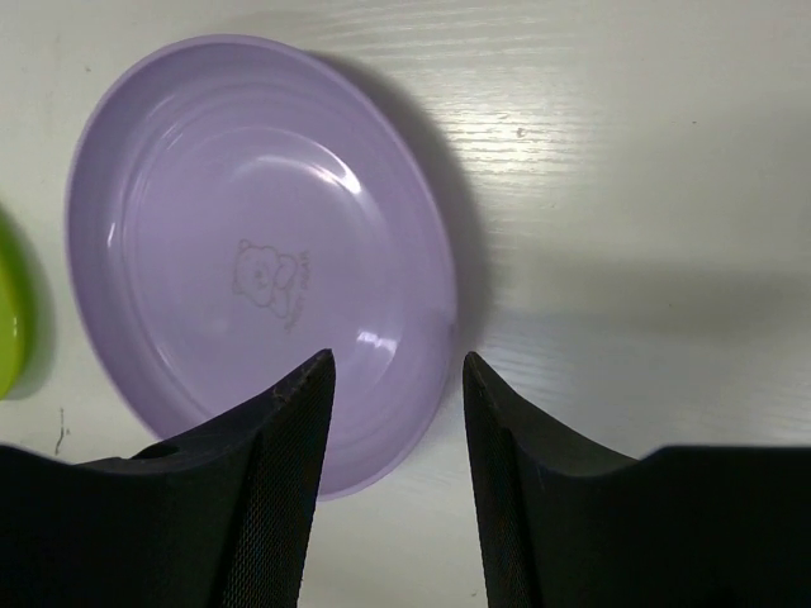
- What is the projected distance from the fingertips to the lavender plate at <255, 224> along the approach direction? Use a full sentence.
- Ignoring sideways offset, the lavender plate at <255, 224> is ahead of the fingertips along the gripper's axis by 8.8 cm.
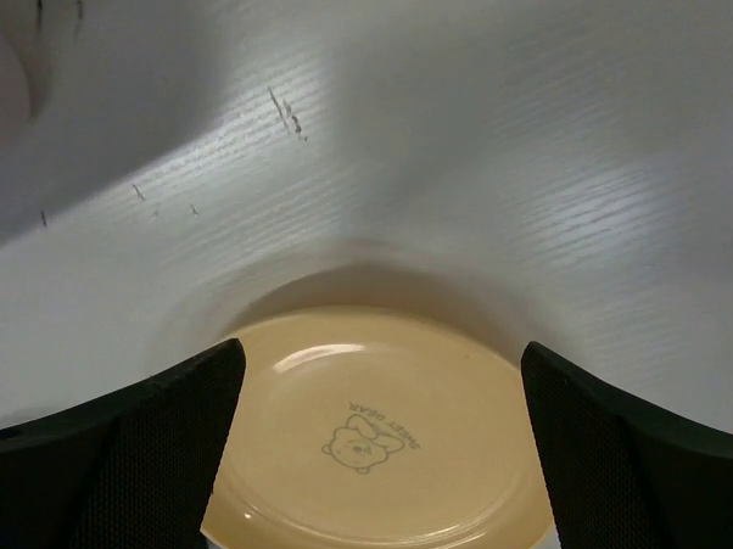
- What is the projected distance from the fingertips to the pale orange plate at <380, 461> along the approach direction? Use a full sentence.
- Ignoring sideways offset, the pale orange plate at <380, 461> is ahead of the fingertips along the gripper's axis by 1.2 cm.
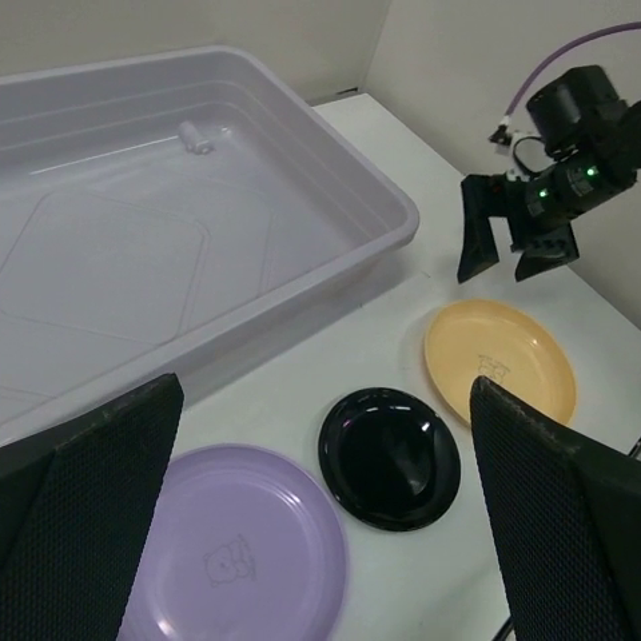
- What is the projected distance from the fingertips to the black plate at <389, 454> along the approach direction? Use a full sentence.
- Ignoring sideways offset, the black plate at <389, 454> is ahead of the fingertips along the gripper's axis by 15.5 cm.
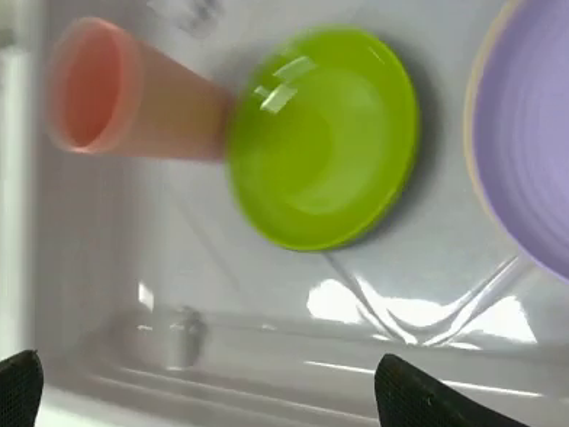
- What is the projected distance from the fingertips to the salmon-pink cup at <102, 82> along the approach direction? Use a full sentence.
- Ignoring sideways offset, the salmon-pink cup at <102, 82> is ahead of the fingertips along the gripper's axis by 31.5 cm.
